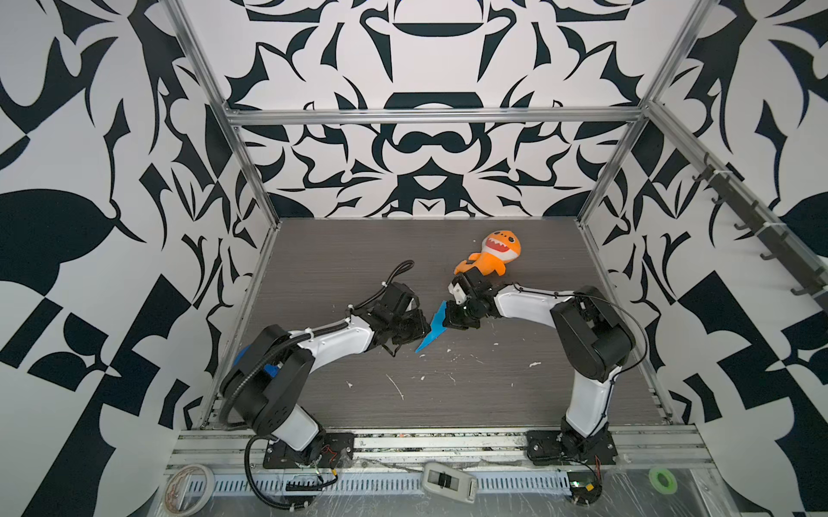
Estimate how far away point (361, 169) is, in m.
1.133
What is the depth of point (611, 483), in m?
0.715
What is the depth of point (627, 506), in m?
0.691
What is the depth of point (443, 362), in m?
0.897
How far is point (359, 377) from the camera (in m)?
0.867
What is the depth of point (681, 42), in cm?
80.6
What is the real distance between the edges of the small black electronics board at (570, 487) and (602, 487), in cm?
6.5
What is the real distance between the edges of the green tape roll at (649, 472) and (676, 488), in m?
0.056
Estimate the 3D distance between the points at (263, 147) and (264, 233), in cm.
34.9
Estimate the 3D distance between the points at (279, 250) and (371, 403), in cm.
65.9
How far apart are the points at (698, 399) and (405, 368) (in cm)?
71.3
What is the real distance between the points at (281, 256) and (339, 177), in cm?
36.6
